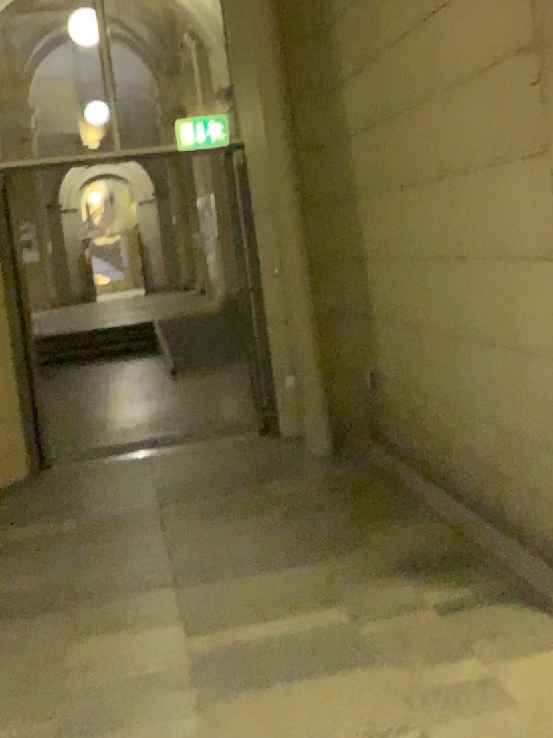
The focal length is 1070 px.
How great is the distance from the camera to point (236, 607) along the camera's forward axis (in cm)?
439

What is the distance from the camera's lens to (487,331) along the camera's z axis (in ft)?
16.1

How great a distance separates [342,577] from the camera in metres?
4.61

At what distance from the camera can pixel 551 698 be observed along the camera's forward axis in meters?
3.23

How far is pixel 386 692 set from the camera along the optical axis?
3.42 meters

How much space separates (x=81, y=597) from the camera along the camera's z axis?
186 inches

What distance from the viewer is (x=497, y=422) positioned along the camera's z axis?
4.89m
